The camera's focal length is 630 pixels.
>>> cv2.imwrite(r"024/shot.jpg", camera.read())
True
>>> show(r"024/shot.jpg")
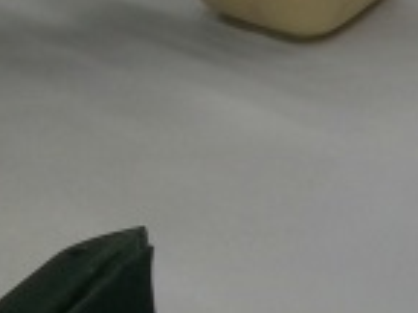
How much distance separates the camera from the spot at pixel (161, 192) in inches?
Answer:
9.1 inches.
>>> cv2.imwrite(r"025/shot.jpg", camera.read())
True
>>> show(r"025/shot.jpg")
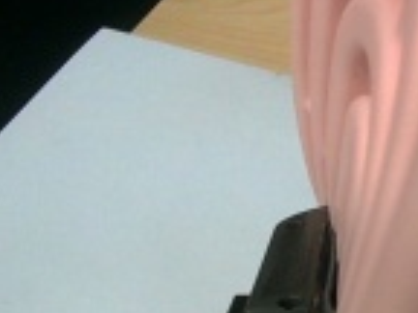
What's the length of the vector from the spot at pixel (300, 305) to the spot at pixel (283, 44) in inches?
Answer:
15.7 inches.
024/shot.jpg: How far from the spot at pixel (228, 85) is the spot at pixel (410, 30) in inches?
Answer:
3.6 inches.
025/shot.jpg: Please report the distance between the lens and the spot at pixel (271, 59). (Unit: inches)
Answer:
18.2 inches.
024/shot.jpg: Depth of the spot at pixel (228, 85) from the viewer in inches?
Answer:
11.0 inches.
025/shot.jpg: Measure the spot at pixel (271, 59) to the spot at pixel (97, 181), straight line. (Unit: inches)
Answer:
5.7 inches.
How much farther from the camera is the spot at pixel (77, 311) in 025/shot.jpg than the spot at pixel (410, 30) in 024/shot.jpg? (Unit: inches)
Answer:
3.0 inches.
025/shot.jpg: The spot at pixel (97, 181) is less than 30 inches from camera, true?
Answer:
Yes.
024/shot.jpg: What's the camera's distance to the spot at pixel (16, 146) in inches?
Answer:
10.5 inches.
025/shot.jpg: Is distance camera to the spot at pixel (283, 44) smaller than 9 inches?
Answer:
No.
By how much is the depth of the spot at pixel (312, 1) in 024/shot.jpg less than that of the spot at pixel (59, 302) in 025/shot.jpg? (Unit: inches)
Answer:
4.0 inches.
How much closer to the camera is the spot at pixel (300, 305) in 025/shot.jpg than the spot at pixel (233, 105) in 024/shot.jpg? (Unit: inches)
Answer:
7.3 inches.
